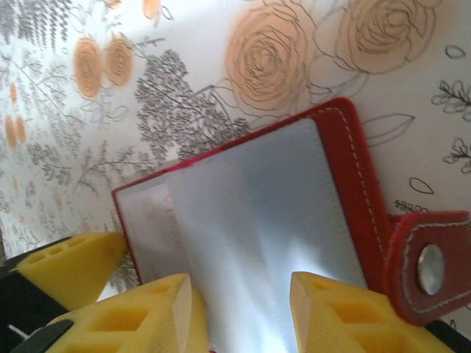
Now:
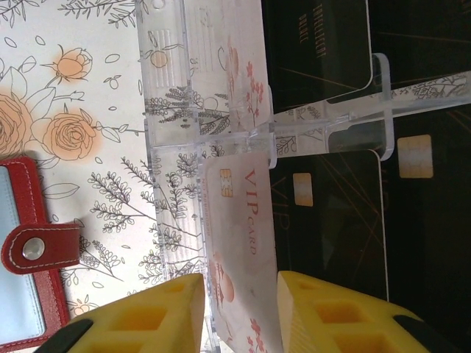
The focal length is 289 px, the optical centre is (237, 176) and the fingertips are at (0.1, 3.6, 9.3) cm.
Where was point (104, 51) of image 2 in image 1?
out of view
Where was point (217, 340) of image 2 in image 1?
out of view
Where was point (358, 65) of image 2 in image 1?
out of view
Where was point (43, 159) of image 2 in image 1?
[339, 84]
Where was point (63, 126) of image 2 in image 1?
[369, 12]
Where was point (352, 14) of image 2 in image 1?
out of view
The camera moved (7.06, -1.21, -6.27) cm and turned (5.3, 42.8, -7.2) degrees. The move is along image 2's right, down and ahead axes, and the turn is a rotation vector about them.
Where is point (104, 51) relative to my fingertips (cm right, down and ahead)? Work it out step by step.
Same point in image 1: out of view, so can't triangulate
Depth ~ 15.7 cm
Right of the camera ~ -7.4 cm
Down from the camera ~ -6.9 cm
Offset = (right, down, depth) - fingertips = (-7.4, -6.9, 15.7) - (0.1, 3.6, 9.3) = (-7.5, -10.5, 6.4) cm
Between the fingers? no
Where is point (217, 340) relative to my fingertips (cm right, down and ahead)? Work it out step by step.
Same point in image 1: out of view, so can't triangulate
Depth ~ 16.0 cm
Right of the camera = (x - centre x) * depth / focal length = (217 - 237) * 16.0 / 289 = -1.1 cm
Down from the camera = (y - centre y) * depth / focal length = (340 - 176) * 16.0 / 289 = 9.1 cm
Offset = (right, down, depth) - fingertips = (-1.1, 9.1, 16.0) - (0.1, 3.6, 9.3) = (-1.2, 5.5, 6.7) cm
Between the fingers? no
